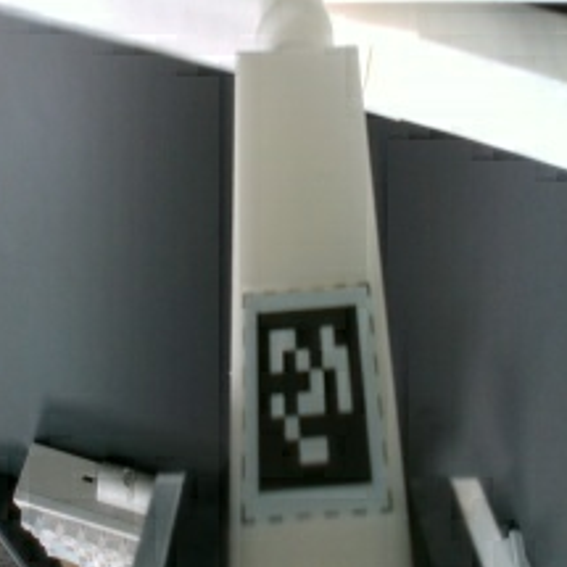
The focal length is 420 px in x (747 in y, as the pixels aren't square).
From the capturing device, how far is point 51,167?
245 millimetres

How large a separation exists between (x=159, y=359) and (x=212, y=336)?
49 millimetres

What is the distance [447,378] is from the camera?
28.3 cm

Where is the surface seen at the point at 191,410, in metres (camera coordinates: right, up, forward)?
(-0.076, -0.058, 0.342)

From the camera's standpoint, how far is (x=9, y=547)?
447mm

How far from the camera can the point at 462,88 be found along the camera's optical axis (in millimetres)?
156

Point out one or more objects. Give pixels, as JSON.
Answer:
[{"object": "held leg", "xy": [304, 230]}]

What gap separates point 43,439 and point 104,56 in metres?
0.275

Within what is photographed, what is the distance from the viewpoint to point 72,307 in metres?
0.300

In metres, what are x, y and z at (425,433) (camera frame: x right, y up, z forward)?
(0.107, -0.064, 0.314)

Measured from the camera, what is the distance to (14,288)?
0.299m

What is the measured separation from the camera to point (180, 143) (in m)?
0.226

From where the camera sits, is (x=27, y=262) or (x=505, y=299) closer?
(x=505, y=299)

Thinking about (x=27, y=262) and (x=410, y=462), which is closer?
(x=27, y=262)

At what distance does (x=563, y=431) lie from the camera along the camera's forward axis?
0.963ft

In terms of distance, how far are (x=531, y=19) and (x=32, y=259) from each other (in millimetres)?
294

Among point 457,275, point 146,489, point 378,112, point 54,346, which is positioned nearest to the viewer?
point 378,112
